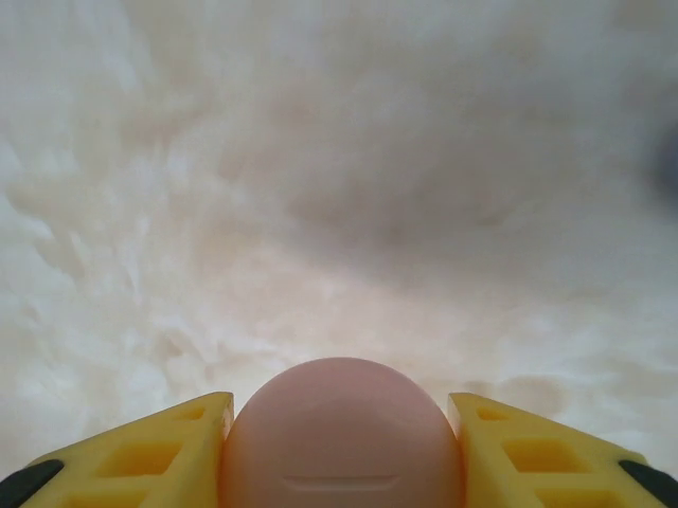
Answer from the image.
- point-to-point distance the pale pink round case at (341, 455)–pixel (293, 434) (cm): 1.0
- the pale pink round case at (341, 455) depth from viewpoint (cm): 7.5
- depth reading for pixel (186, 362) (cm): 18.1
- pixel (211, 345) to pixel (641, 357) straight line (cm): 17.8
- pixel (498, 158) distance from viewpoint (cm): 16.9
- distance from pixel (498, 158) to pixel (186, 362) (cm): 15.8
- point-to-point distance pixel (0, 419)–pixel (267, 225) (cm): 15.3
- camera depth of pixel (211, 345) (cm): 18.0
